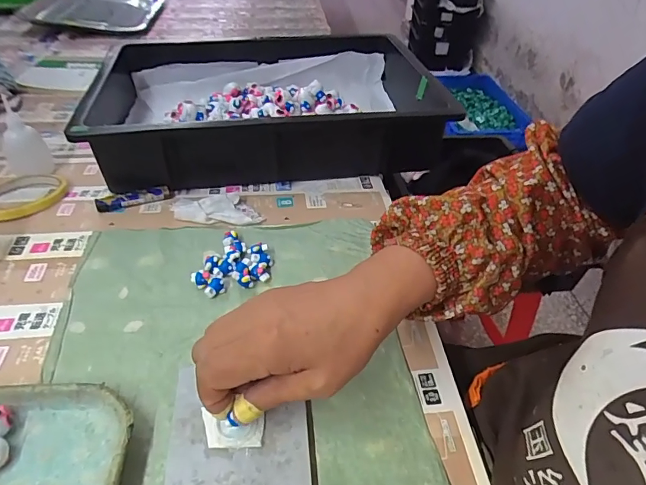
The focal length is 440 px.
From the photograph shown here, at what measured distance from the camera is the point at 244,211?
0.510 m

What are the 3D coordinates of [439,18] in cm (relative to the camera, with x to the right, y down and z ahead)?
(65.7, -126.2, 249.2)

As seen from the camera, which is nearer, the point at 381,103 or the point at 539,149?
the point at 539,149

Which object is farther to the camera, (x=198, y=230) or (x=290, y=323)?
(x=198, y=230)

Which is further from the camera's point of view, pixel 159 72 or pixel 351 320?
pixel 159 72

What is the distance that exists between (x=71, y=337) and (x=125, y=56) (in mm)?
482

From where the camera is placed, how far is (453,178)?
1.000m

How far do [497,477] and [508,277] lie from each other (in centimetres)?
14.0

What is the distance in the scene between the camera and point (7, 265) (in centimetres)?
43.3

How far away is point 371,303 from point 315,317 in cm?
3.8

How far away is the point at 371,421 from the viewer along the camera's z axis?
0.338 meters

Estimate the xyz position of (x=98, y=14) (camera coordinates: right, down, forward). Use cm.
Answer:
(-61.5, -62.5, 121.4)

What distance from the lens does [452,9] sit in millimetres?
2481

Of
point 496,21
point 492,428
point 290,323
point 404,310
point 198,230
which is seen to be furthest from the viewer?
point 496,21

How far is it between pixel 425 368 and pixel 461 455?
73mm

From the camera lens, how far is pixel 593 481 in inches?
9.46

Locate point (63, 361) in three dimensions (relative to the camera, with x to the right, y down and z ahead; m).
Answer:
(-0.209, 0.096, 0.358)

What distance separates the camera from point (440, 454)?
0.322m

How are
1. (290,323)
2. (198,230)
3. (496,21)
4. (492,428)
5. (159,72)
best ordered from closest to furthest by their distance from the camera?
1. (290,323)
2. (492,428)
3. (198,230)
4. (159,72)
5. (496,21)

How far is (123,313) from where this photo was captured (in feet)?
1.299

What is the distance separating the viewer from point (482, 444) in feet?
1.097

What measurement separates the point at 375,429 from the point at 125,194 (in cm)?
37.0

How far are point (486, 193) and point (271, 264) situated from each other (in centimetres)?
21.5
